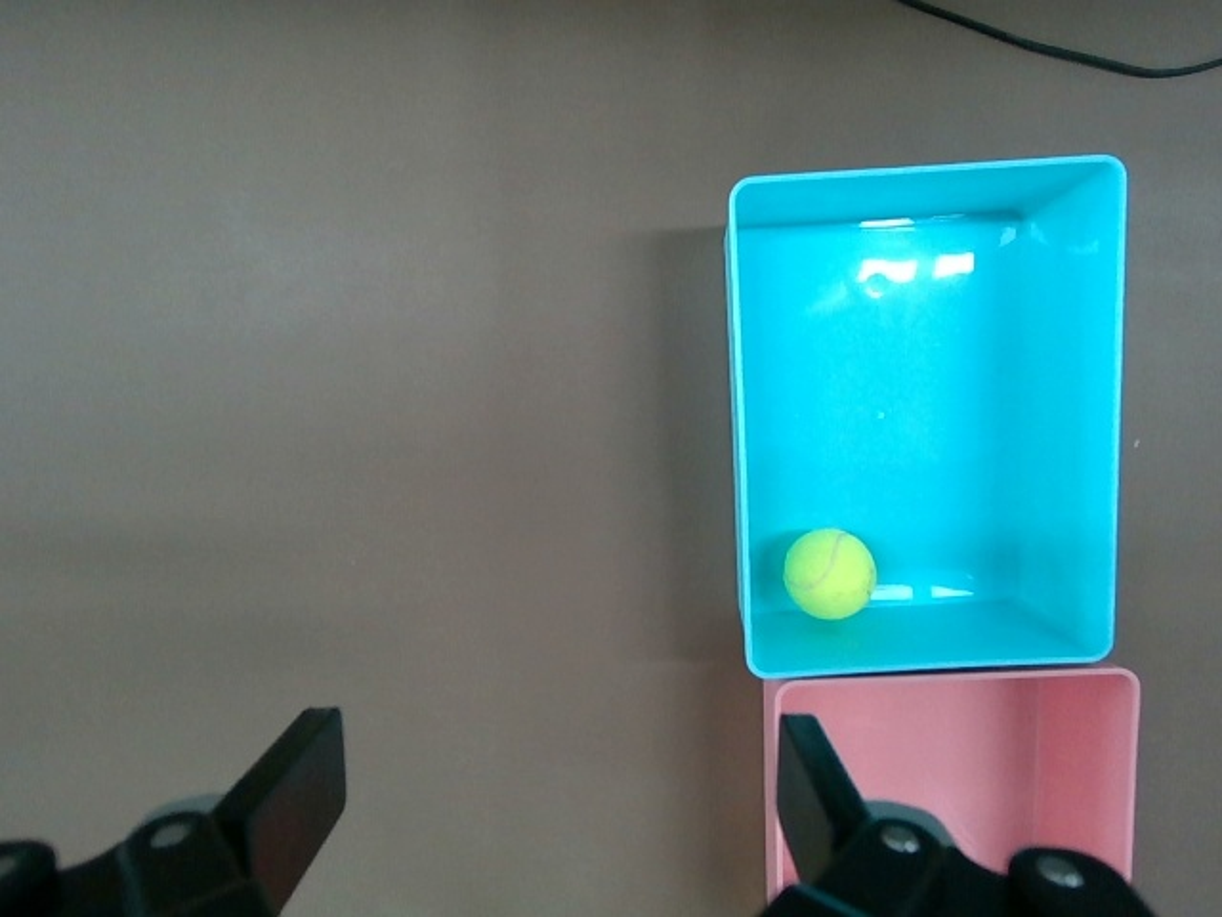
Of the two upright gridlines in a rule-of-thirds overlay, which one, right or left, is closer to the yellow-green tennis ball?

right

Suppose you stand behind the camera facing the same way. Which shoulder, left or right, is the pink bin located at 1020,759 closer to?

right

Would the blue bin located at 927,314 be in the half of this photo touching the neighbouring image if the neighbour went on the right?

yes

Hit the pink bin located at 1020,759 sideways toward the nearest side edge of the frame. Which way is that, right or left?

right

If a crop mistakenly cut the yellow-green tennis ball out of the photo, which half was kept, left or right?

left

